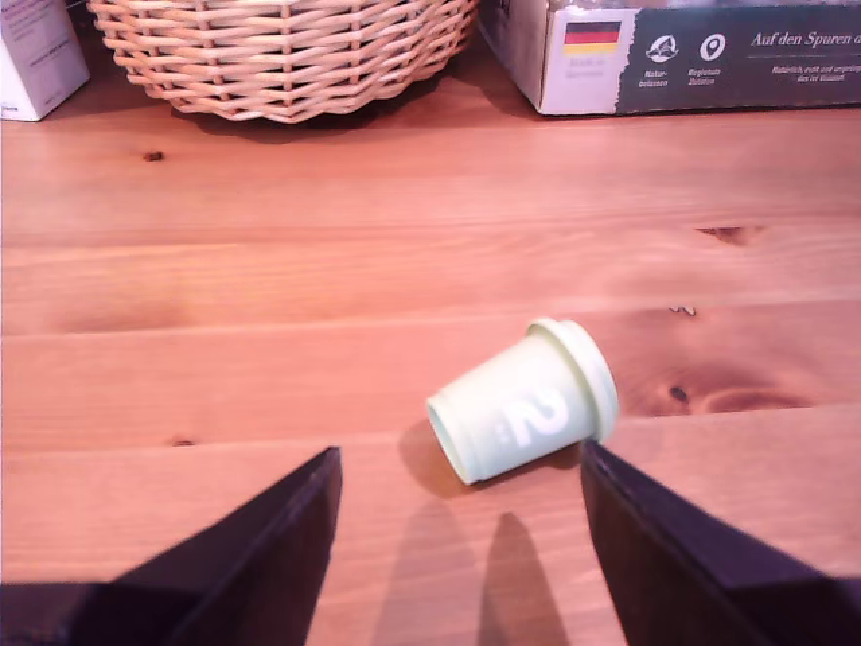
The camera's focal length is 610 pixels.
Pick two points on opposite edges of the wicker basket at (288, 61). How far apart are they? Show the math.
Physical size ≈ 16.2 cm
Edge pixels: (116, 61), (447, 61)
Apparent size = 447 - 116 = 331 px
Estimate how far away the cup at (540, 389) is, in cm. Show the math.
Physical size ≈ 4.8 cm
Edge pixels: (432, 426), (608, 367)
Apparent size = √((608 - 432)² + (426 - 367)²) = 186 px
Distance from the camera = focal length · physical size / apparent size = 610 · 4.8 / 186 = 15.7 cm
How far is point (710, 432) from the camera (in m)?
0.178
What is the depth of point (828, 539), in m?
0.155
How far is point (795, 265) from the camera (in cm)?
23.6
